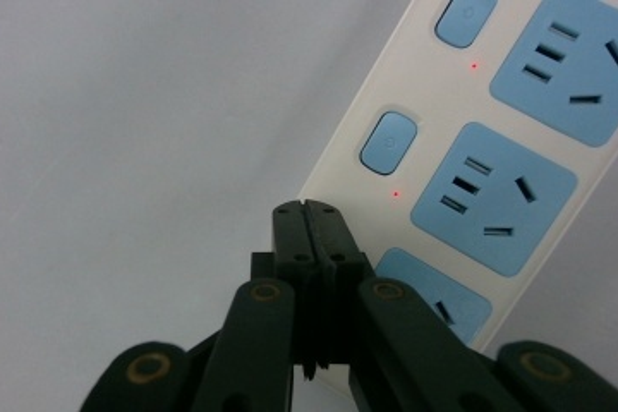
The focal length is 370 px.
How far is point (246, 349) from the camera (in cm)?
5.7
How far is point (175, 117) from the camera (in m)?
0.153
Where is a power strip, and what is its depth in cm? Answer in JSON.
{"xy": [508, 170], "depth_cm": 10.6}
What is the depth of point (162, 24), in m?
0.153
